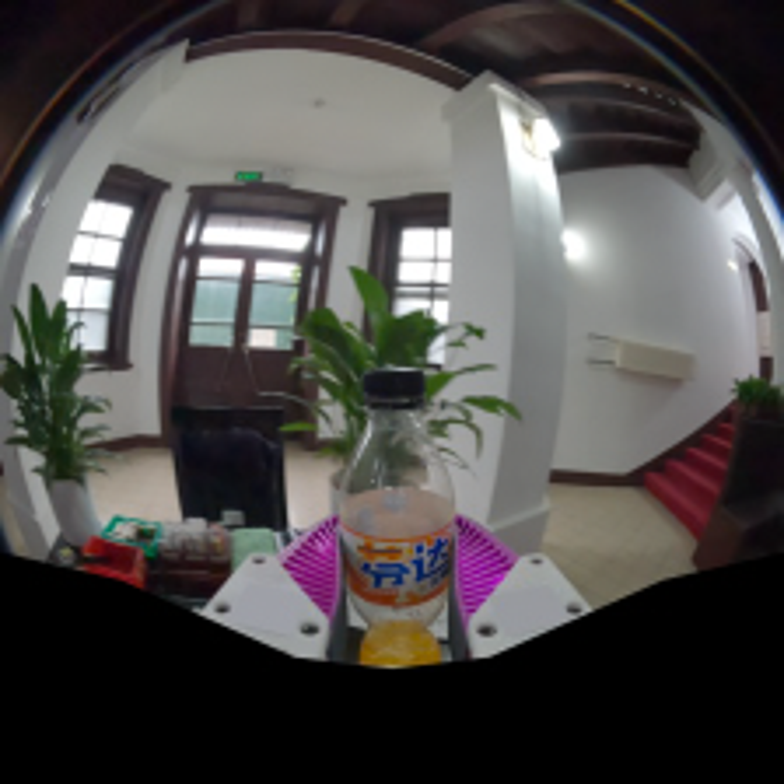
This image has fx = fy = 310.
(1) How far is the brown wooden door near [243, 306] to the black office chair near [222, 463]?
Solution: 3051 millimeters.
